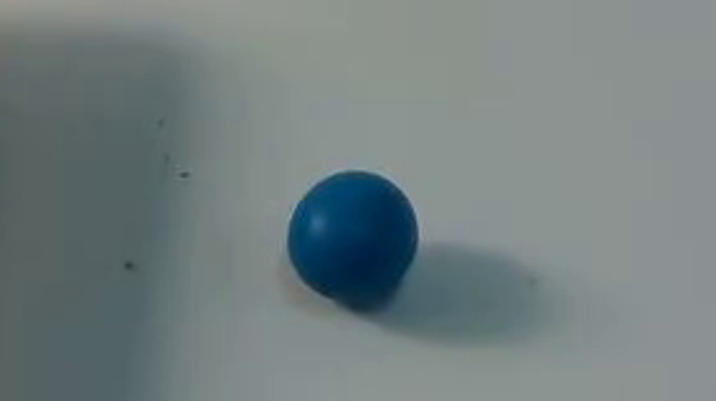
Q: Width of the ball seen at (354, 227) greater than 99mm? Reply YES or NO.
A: NO
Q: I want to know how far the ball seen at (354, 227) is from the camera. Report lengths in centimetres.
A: about 49.7cm
